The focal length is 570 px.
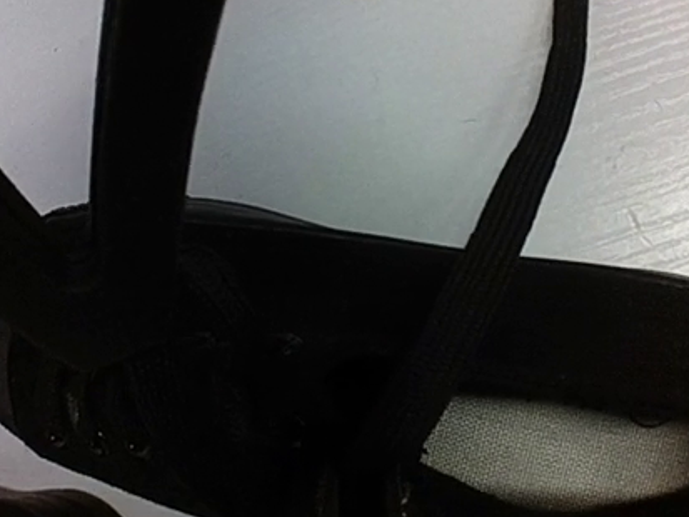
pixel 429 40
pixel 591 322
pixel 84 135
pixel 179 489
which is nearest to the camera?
pixel 591 322

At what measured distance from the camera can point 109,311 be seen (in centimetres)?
6.4

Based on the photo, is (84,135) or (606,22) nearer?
(606,22)

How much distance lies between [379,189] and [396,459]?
0.087 meters

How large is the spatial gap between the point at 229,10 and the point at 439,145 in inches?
3.77

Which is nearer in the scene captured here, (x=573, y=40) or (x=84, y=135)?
(x=573, y=40)

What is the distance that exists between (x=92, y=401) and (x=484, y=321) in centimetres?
9.7

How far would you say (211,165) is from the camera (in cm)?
18.3

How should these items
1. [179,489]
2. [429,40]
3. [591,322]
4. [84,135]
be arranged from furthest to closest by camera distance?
[84,135], [429,40], [179,489], [591,322]

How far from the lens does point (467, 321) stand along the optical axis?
0.101 m

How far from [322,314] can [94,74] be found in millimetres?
168

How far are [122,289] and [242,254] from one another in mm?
61

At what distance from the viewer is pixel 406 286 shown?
0.355 feet

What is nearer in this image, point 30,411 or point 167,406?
point 167,406

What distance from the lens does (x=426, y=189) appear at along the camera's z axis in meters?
0.155

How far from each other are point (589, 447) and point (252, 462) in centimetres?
7.6

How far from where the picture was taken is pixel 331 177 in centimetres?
16.6

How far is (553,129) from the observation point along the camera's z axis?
0.143m

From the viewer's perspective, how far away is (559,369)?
0.094 meters

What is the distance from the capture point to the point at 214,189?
181 millimetres

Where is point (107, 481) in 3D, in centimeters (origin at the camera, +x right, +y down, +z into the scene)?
(-6.3, 6.1, 13.7)

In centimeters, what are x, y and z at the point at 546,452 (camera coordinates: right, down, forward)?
(4.8, 4.8, 12.6)

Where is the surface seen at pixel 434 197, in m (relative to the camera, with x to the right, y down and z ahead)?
(0.025, -0.017, 0.154)
